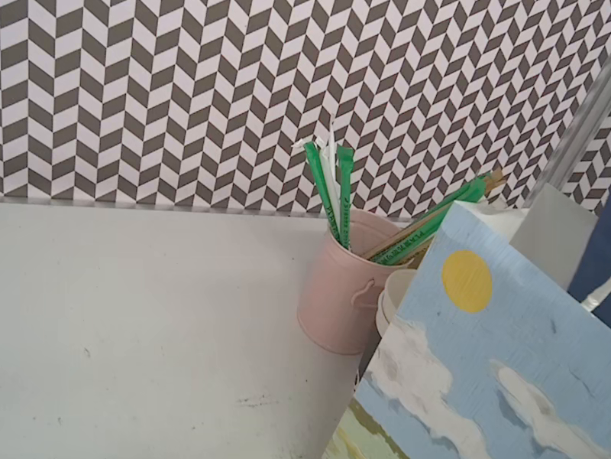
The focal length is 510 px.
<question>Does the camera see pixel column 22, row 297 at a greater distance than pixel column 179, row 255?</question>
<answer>No.</answer>
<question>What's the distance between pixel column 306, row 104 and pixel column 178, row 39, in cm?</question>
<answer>18.7 centimeters.</answer>
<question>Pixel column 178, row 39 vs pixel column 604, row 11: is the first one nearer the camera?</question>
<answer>Yes.</answer>
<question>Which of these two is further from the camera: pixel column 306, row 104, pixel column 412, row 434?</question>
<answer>Pixel column 306, row 104.</answer>
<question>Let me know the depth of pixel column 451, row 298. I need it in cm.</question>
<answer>27.3 centimeters.</answer>
